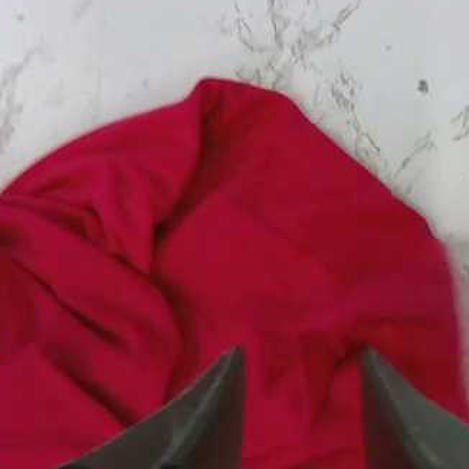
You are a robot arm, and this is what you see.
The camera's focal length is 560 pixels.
How far would my fingertips travel in a straight line to get to the red cloth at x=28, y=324, in centimeters? No need to be exact. Don't use digits.
Answer:
fifteen centimetres
